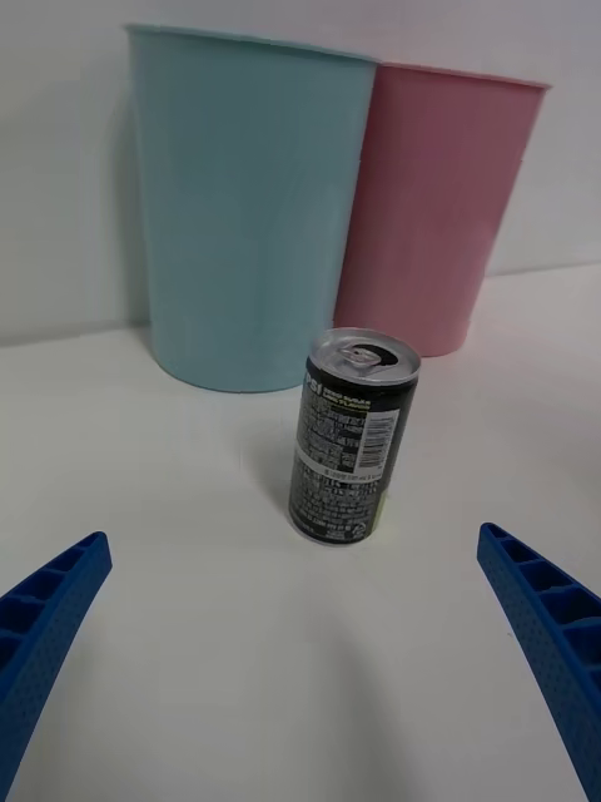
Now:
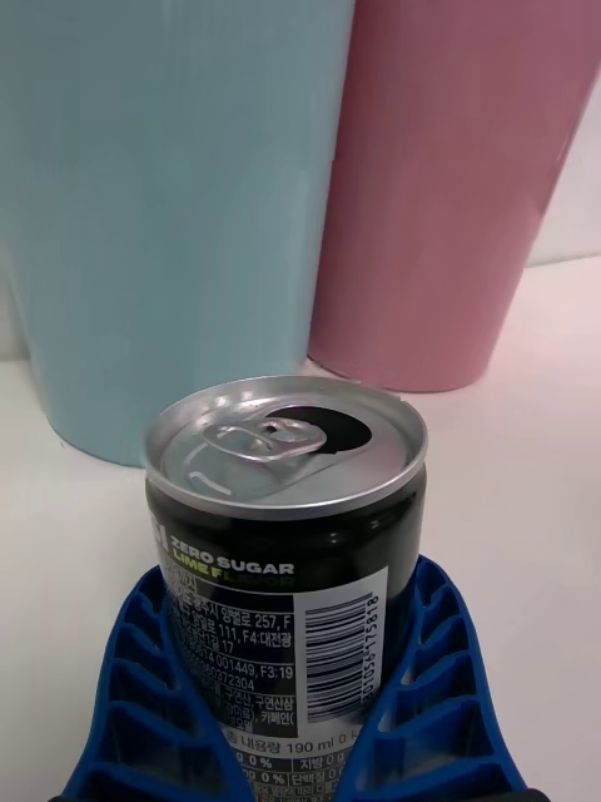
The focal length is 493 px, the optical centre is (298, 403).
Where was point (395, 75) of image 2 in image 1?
[396, 146]
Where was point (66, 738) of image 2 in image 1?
[210, 506]
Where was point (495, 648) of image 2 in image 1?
[446, 487]
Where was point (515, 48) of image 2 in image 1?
[471, 133]
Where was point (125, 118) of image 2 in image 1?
[246, 179]
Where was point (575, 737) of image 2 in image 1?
[484, 522]
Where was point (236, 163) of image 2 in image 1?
[303, 203]
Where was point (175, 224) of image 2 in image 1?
[266, 237]
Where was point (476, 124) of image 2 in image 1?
[448, 177]
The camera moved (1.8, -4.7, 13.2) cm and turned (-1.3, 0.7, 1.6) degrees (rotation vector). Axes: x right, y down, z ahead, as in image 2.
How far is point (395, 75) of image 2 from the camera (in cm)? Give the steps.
In image 1: (396, 146)
Lens distortion: small
Without the rotation = (396, 146) rotated by (1.3, -0.7, -1.6) degrees = (383, 130)
Disparity in y = 130 - 75 = 55 px
Pixels from centre = 130 - 403 = -273 px
Depth = (focal length · move down - pixels from centre · move ahead) / disparity = (493 · (-4.7) - (-273) · 13.2) / 55 = (-2317.1 - (-3603.6)) / 55 = 1286.5 / 55 = 23.4 cm
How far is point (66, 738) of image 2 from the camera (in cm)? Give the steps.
In image 1: (210, 506)
Lens distortion: small
Without the rotation = (210, 506) rotated by (1.3, -0.7, -1.6) degrees = (207, 497)
Disparity in y = 497 - 738 = -241 px
Pixels from centre = 497 - 403 = 94 px
Depth = (focal length · move down - pixels from centre · move ahead) / disparity = (493 · (-4.7) - 94 · 13.2) / (-241) = (-2317.1 - 1240.8) / (-241) = -3557.9 / (-241) = 14.8 cm
